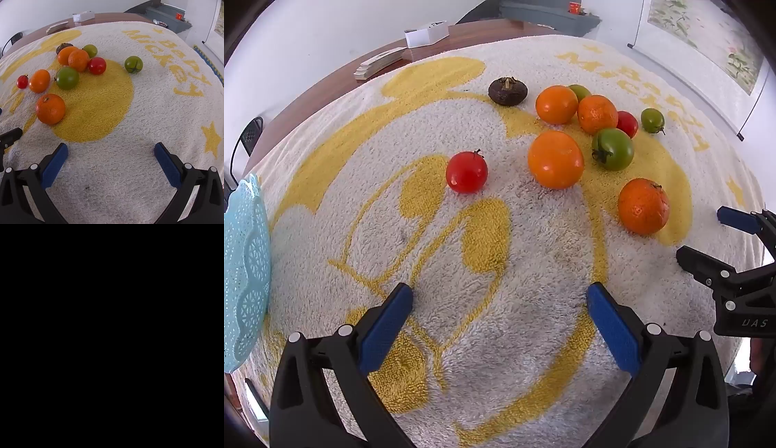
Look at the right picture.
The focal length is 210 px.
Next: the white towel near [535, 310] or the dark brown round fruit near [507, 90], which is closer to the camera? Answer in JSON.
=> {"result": "white towel"}
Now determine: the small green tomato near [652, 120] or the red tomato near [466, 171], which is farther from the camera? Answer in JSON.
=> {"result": "small green tomato"}
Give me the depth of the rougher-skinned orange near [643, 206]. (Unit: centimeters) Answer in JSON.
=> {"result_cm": 10.5}
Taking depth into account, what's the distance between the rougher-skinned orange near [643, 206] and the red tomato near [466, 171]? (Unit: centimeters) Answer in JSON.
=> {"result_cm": 10.9}
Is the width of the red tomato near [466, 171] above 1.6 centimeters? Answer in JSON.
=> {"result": true}
